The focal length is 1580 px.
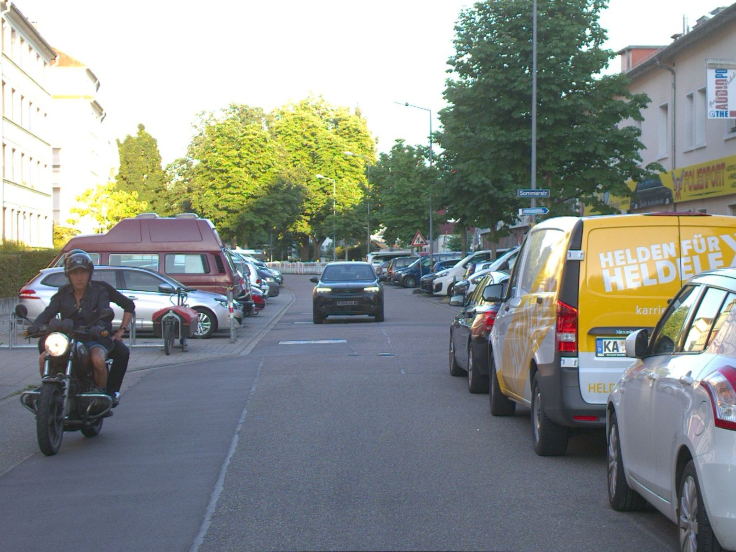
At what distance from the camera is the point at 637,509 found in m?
9.33

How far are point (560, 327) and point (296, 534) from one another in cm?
364

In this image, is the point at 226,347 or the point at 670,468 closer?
the point at 670,468

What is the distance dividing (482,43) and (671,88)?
11097mm

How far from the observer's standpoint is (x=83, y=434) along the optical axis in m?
13.4

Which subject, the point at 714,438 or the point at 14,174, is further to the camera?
the point at 14,174

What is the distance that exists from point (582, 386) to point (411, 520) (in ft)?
8.38

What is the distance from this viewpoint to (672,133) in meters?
51.7

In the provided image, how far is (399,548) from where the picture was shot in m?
8.28

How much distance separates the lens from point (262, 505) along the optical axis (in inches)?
381

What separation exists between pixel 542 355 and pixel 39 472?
4.01 m

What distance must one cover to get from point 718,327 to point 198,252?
26894 millimetres

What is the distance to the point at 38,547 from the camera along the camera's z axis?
27.9 feet

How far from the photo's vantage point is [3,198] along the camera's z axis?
236 ft

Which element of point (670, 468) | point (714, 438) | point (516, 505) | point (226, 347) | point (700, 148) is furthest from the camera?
point (700, 148)

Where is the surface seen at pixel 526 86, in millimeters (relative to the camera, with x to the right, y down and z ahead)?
(4174, -4950, 41429)

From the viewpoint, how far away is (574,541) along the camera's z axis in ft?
28.1

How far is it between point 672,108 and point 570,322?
41.6 meters

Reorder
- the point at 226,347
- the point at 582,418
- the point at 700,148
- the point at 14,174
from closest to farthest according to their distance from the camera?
the point at 582,418 → the point at 226,347 → the point at 700,148 → the point at 14,174

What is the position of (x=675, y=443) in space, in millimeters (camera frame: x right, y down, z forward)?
(1523, 824, 7813)

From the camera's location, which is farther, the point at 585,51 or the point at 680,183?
the point at 680,183

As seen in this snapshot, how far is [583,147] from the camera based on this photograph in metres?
41.8

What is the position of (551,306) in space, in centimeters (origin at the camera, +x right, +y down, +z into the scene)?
(142, 23, 1222)
